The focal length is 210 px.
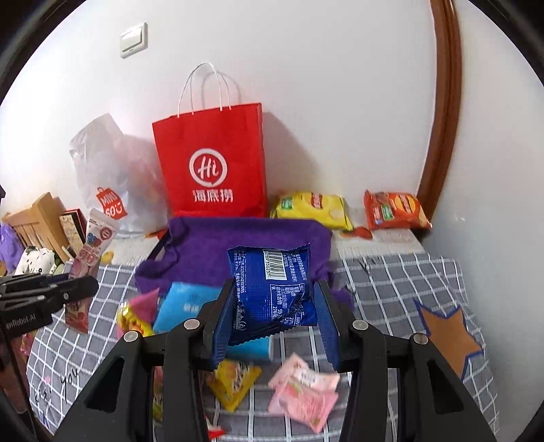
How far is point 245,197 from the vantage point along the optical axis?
1.422 feet

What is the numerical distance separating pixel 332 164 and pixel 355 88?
0.21 meters

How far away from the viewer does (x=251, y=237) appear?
0.45 meters

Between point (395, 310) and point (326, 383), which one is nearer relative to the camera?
point (326, 383)

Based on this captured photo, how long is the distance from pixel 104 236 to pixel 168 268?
9.00 inches

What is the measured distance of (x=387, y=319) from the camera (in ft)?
0.91

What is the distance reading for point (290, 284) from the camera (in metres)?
0.11

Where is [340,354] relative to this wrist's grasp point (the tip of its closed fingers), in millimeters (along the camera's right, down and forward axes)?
(22, 8, -66)

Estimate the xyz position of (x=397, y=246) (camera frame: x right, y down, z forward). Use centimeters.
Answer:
(27.7, 3.4, 42.1)

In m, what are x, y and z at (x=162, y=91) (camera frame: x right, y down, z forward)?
(-0.278, -0.341, 0.368)

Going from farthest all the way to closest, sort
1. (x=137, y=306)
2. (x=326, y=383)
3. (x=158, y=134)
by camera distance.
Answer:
1. (x=158, y=134)
2. (x=137, y=306)
3. (x=326, y=383)

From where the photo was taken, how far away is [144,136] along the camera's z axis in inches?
17.21

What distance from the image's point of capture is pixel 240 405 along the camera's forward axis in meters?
0.19

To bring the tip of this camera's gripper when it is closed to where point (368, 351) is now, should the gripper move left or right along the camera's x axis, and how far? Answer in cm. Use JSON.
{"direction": "right", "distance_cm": 3.1}

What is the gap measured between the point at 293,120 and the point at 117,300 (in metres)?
0.54

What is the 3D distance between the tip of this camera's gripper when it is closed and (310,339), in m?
0.19

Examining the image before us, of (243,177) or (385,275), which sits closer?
(385,275)

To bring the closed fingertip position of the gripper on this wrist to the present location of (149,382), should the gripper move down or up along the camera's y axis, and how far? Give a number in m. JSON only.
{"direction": "down", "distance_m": 0.019}

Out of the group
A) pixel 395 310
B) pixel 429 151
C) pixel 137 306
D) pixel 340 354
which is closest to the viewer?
pixel 340 354

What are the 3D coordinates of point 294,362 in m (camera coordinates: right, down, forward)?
(0.022, 0.163, 0.224)

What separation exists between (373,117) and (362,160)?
0.400 feet

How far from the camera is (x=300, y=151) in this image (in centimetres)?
48.1

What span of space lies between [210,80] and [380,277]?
21.53 inches

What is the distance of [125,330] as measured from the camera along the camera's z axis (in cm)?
21.9

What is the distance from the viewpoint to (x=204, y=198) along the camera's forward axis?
0.44 metres

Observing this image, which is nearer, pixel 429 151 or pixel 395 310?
pixel 395 310

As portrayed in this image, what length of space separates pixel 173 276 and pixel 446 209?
687mm
